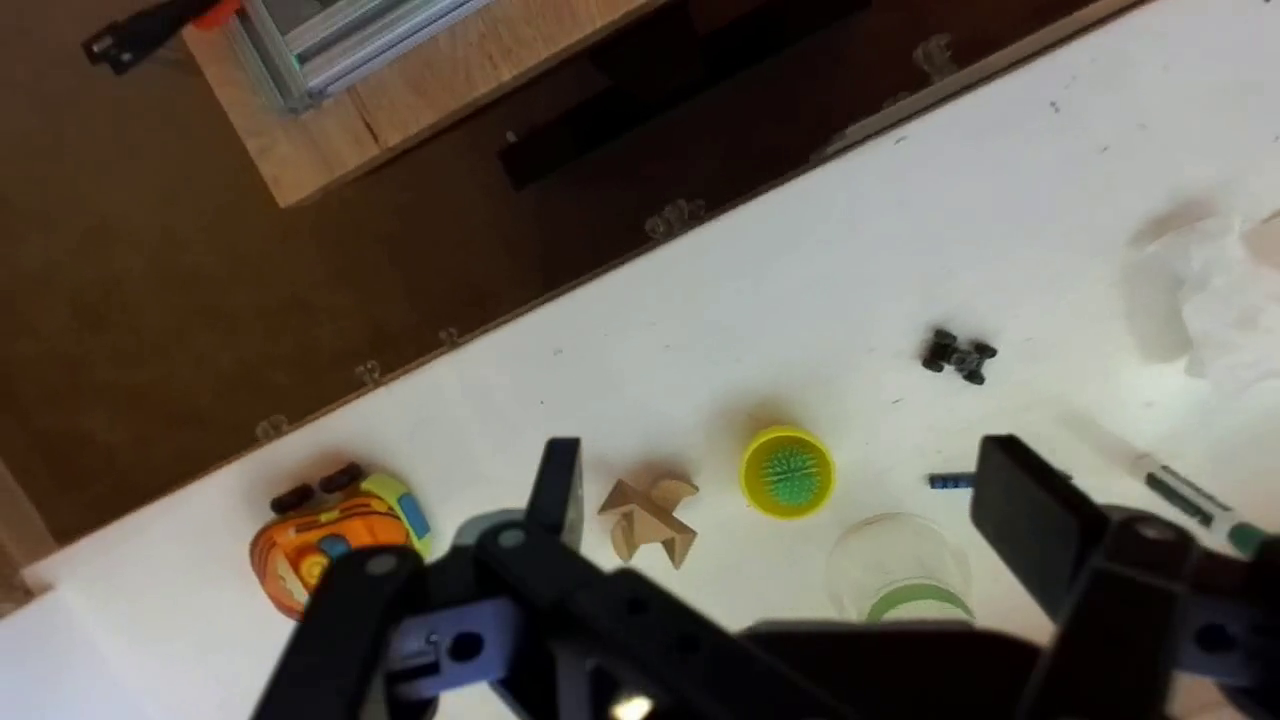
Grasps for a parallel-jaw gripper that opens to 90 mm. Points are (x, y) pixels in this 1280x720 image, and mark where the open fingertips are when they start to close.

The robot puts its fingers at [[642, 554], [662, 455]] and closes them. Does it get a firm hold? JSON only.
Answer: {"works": true}

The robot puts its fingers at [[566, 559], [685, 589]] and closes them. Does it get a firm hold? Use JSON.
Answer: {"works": false, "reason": "misses"}

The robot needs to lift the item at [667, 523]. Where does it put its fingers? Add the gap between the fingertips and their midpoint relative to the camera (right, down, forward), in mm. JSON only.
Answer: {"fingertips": [[588, 491], [711, 526]], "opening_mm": 85, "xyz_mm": [3, 95, 489]}

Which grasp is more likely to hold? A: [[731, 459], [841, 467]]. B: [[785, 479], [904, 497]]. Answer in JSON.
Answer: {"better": "A", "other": "finger_hits_object"}

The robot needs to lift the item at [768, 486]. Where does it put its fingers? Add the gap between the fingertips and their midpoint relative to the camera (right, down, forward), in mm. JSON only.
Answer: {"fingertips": [[724, 467], [847, 453]], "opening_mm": 78, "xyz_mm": [90, 61, 470]}

